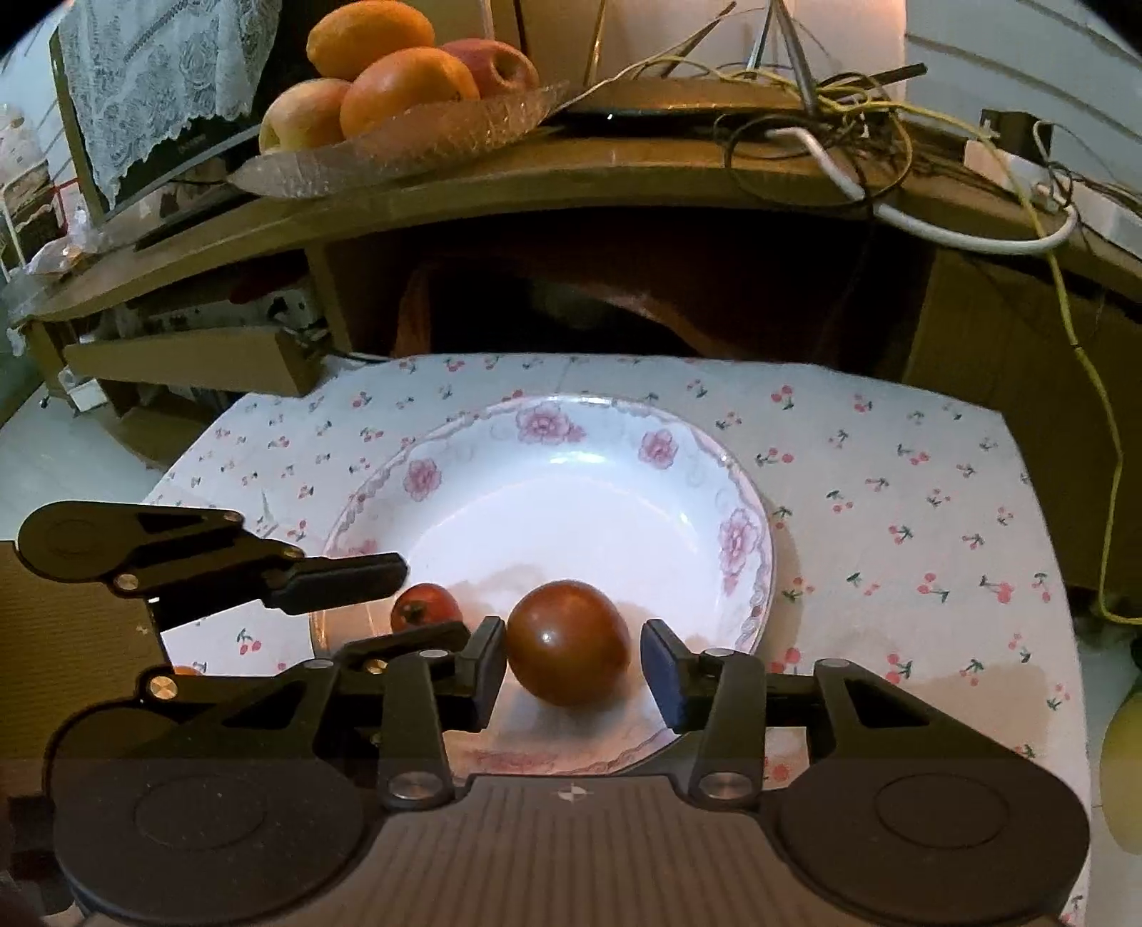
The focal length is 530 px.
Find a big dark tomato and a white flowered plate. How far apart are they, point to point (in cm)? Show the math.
Big dark tomato: at (569, 642), depth ≈ 14.2 cm
White flowered plate: at (608, 493), depth ≈ 23.8 cm
Offset in the image plane ≈ 4.5 cm
Depth offset = 23.8 - 14.2 = 9.6 cm
Distance = sqrt(offset in the image plane^2 + depth offset^2) = sqrt(4.5^2 + 9.6^2) = 10.6 cm
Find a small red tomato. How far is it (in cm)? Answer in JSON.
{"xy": [426, 603], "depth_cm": 19.1}
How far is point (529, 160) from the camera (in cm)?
25.4
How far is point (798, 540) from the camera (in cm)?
21.5
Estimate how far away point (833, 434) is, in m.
0.25
